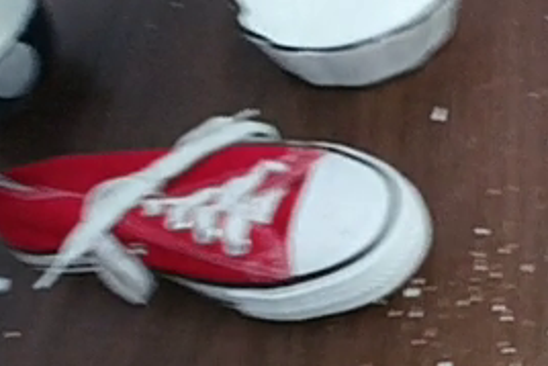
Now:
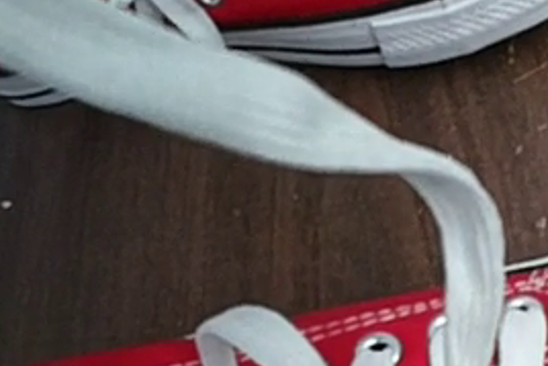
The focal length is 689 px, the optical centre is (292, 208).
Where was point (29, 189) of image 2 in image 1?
[28, 329]
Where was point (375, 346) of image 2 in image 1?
out of view
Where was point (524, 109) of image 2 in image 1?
out of view
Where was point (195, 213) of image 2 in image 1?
out of view
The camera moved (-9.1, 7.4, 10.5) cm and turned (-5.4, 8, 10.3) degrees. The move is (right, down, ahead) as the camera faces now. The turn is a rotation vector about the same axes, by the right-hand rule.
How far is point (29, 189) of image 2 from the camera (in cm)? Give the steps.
In image 1: (28, 329)
Lens distortion: too large to triangulate
Depth ≈ 25.4 cm
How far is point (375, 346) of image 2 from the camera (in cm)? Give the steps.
In image 1: out of view, so can't triangulate
Depth ≈ 14.2 cm
